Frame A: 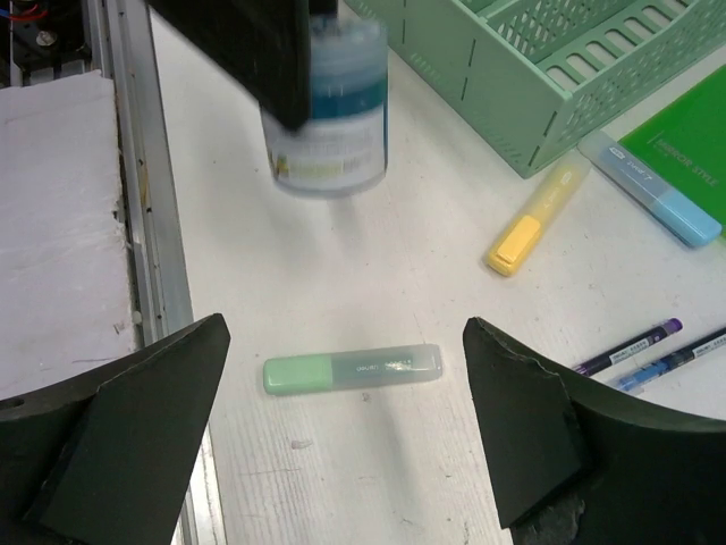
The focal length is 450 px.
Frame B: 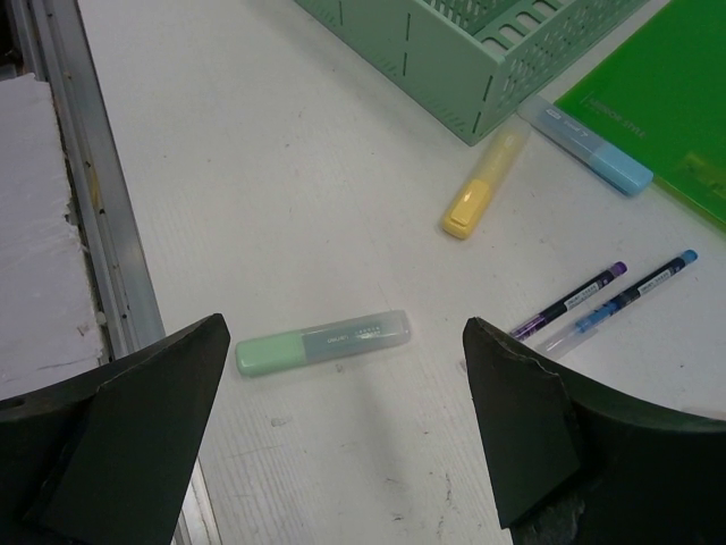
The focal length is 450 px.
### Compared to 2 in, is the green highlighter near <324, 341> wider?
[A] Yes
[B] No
B

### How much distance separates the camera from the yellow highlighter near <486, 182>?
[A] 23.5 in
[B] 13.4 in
B

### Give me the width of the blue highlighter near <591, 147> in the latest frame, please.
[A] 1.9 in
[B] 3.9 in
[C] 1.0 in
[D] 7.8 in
C

